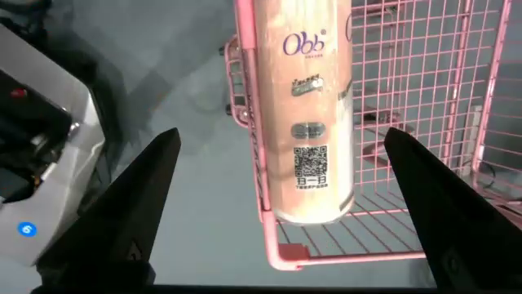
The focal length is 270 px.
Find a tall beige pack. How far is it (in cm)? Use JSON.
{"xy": [303, 27], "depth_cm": 19.7}
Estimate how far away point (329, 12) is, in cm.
19.7
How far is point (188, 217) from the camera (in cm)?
106.5
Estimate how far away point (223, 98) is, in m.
0.913
